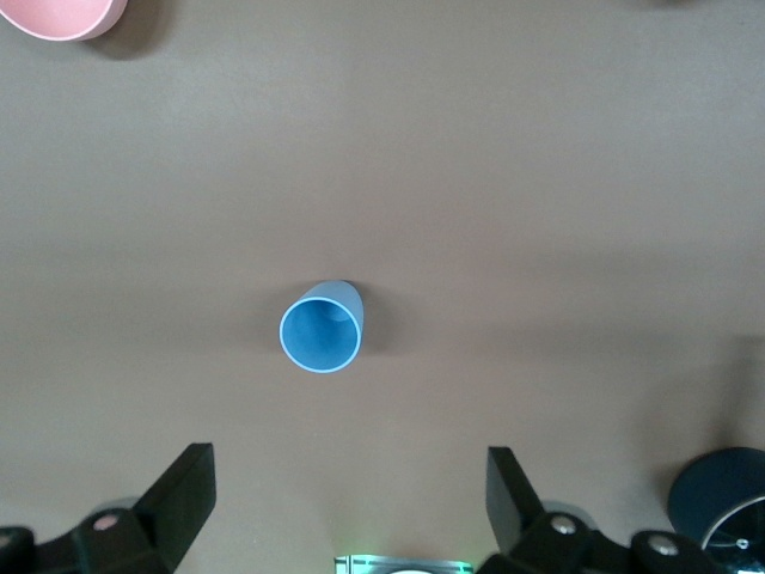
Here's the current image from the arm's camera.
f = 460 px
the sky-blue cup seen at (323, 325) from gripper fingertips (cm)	36.7
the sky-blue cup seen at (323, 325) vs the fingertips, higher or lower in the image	higher
